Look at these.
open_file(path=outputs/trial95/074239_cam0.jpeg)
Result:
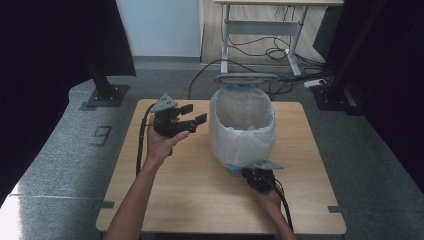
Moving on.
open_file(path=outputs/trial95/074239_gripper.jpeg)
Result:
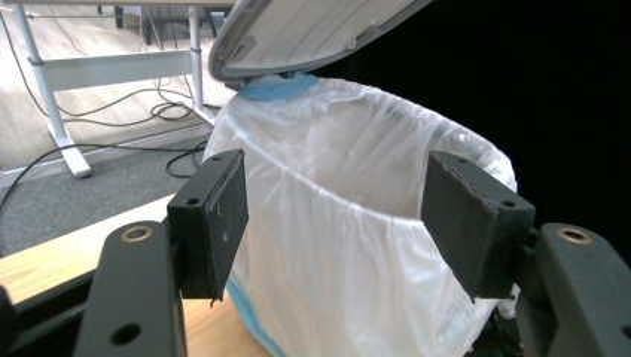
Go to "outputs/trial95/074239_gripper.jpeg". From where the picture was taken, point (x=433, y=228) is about 0.107 meters away.
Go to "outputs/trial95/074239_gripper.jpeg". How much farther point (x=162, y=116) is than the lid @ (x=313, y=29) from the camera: 1.768 meters.
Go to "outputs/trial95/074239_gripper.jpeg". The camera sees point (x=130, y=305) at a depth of 0.054 meters.
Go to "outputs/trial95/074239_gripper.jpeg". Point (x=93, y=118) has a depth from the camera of 1.875 meters.
